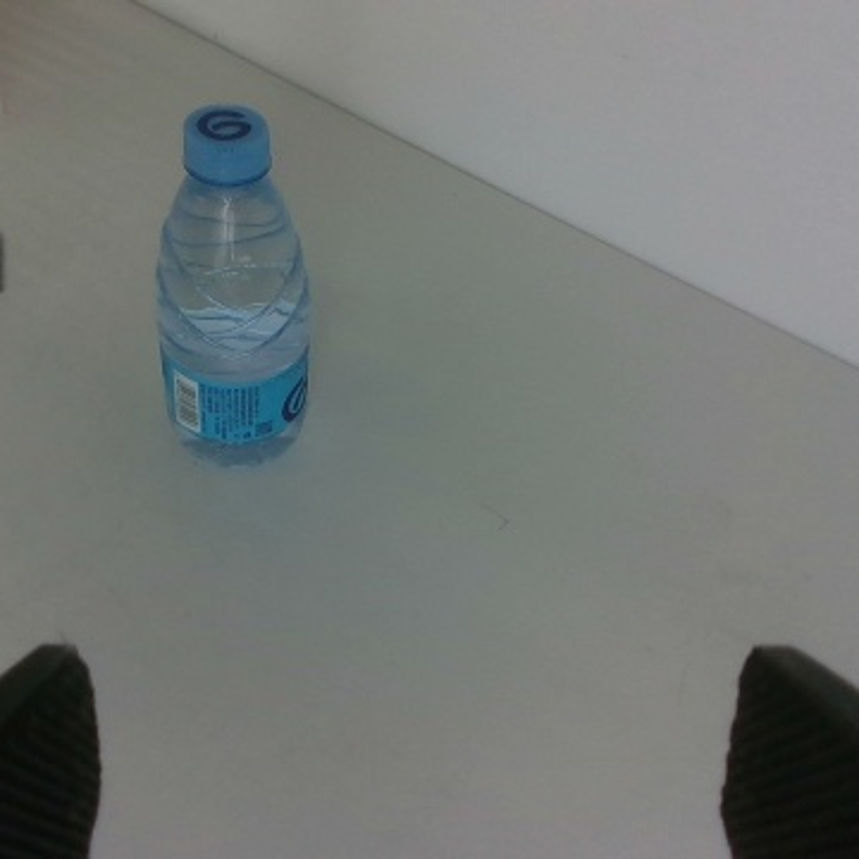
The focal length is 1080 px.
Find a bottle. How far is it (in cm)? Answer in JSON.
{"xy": [232, 282], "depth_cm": 41.9}
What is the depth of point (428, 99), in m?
0.669
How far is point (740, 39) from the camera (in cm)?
52.1
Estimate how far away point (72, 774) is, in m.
0.108
